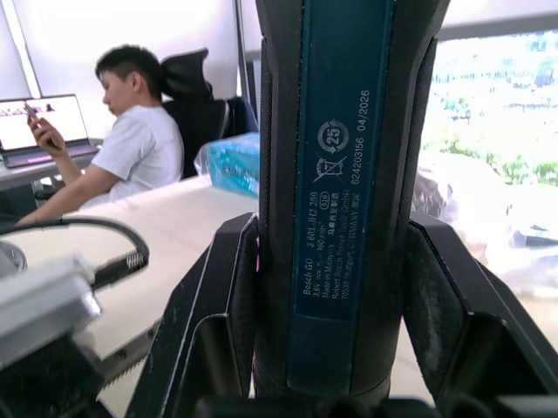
Judging from the image, how far is point (422, 229) from the person @ (131, 148)?
(a) 15 inches
(b) 24 inches
(c) 59 inches
(d) 37 inches
d
Camera-to-point (547, 235) range?
(a) 26 inches
(b) 13 inches
b
Please tell me the depth of point (506, 232) as seen from the camera.
(a) 2 inches
(b) 14 inches
(c) 7 inches
(d) 3 inches
b
Depth estimate for the person @ (131, 148), please.
(a) 18 inches
(b) 36 inches
b
For this image, is point (307, 326) less than 3.9 inches away from the camera?
(a) Yes
(b) No
a
Please report the distance between the lens and point (302, 343).
(a) 6 inches
(b) 3 inches
b
